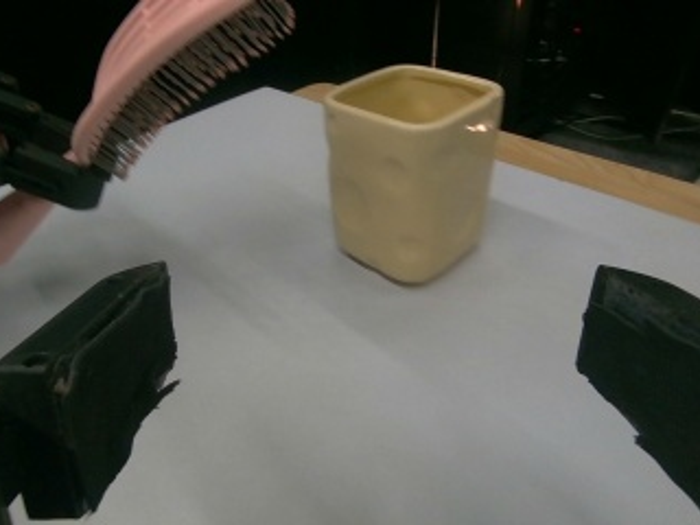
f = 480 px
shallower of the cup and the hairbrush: The hairbrush
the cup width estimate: 9.8 cm
